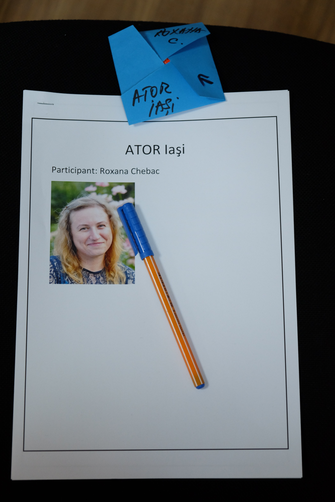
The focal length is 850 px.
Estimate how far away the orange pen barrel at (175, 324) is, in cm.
64.0
